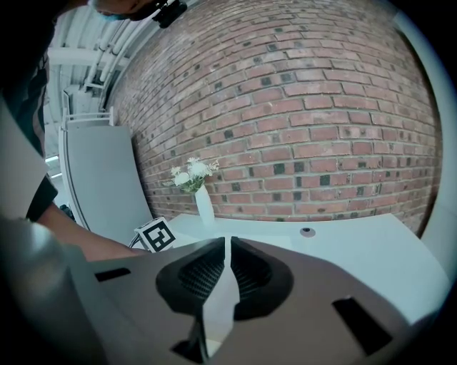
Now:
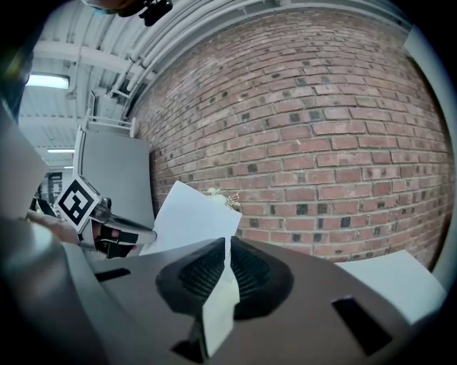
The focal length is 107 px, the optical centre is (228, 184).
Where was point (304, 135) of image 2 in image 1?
[276, 97]
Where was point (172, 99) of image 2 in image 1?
[147, 80]
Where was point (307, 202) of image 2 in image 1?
[283, 162]
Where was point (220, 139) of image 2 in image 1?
[195, 110]
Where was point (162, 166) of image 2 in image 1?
[145, 148]
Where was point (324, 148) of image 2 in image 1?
[297, 108]
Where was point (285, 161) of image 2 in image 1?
[259, 123]
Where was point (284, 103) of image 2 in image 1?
[255, 69]
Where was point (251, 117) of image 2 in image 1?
[224, 85]
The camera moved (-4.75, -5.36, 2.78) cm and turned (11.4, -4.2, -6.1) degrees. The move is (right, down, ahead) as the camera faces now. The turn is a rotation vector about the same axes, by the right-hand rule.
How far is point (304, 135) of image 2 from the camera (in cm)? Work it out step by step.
Match in image 1: (276, 97)
Lens distortion: too large to triangulate
Estimated depth ≈ 32.7 cm
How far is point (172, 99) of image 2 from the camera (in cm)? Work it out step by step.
Match in image 1: (147, 80)
Lens distortion: too large to triangulate
Estimated depth ≈ 67.2 cm
